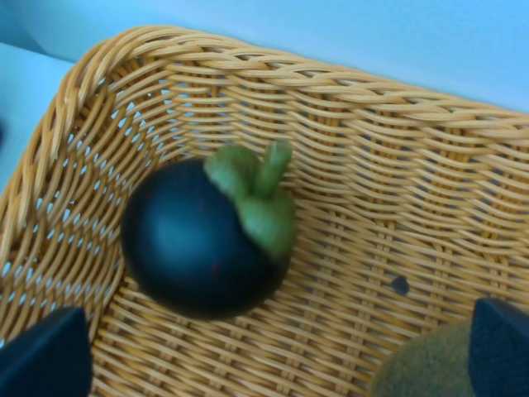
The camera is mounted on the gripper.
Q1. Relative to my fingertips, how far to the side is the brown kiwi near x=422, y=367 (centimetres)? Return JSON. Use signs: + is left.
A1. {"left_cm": -4.6}

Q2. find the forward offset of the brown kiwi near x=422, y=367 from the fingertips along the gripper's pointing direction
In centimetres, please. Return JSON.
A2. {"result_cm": 2.2}

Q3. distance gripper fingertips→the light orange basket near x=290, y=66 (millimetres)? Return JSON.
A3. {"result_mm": 103}

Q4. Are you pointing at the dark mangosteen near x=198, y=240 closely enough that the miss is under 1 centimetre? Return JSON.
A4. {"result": false}

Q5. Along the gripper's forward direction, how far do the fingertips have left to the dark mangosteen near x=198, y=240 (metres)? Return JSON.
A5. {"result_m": 0.051}

